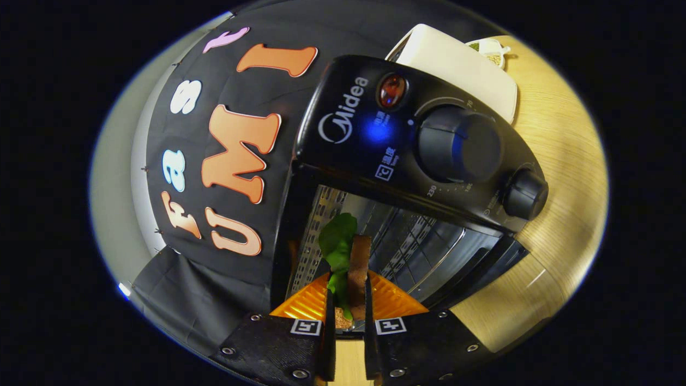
- Figure out whether the point at column 368, row 142 or the sandwich at column 356, row 269 is nearer the camera.
- the point at column 368, row 142
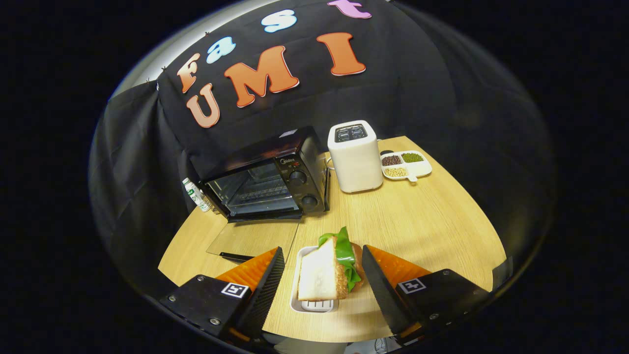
- Figure out whether the point at column 334, row 99 or the point at column 319, row 227 is nearer the camera.
- the point at column 319, row 227
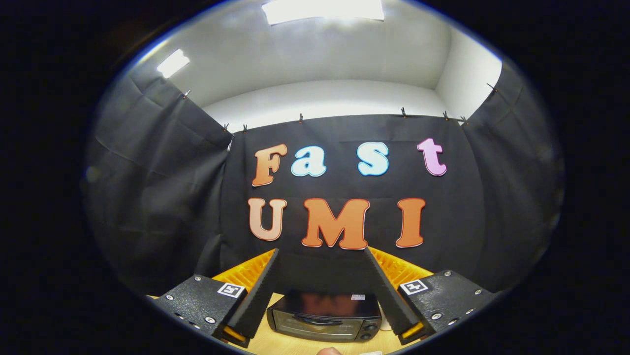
- Figure out whether the point at column 231, row 120 or the point at column 328, row 173 is nearer the camera.
- the point at column 328, row 173
